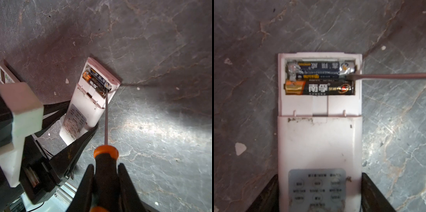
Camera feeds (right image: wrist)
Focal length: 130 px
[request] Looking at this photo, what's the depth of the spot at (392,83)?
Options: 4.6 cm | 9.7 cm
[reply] 9.7 cm
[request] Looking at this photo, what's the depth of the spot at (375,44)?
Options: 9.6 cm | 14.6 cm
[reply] 9.6 cm
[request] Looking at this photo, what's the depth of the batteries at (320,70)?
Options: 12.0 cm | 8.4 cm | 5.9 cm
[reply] 8.4 cm
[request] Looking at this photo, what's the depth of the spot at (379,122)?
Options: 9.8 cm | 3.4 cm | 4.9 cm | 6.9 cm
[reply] 9.8 cm
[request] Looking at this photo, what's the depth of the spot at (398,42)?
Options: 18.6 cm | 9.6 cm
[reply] 9.6 cm
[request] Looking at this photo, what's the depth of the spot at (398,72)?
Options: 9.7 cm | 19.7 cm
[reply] 9.7 cm
